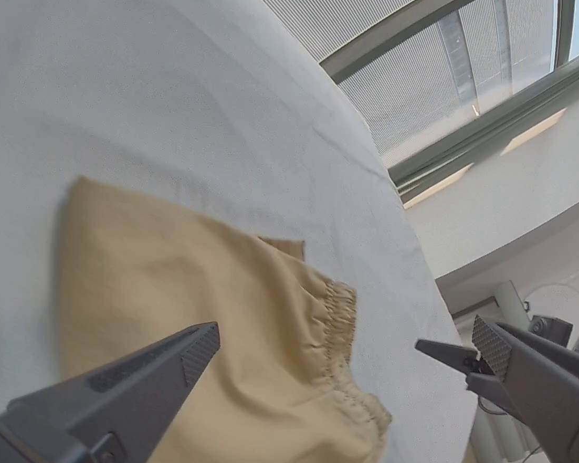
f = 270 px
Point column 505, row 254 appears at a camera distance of 165.6cm.
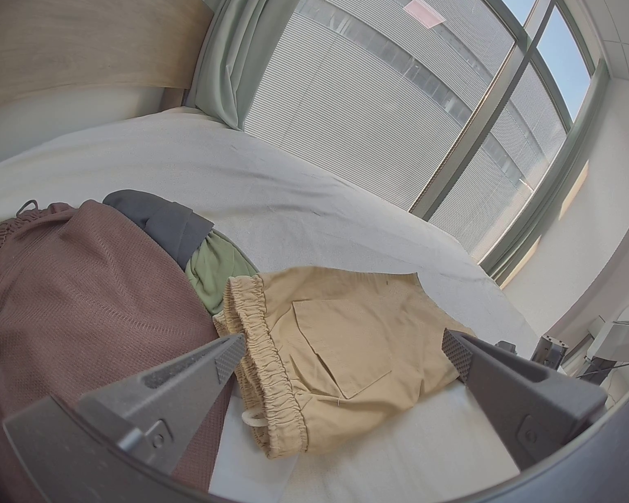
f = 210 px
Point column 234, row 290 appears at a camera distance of 18.7cm.
